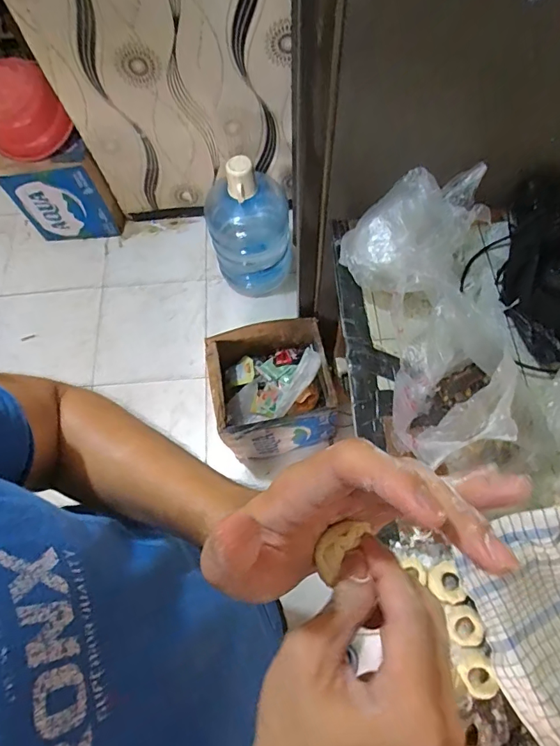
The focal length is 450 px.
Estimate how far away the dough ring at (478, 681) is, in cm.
55.6
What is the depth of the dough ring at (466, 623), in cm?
58.0
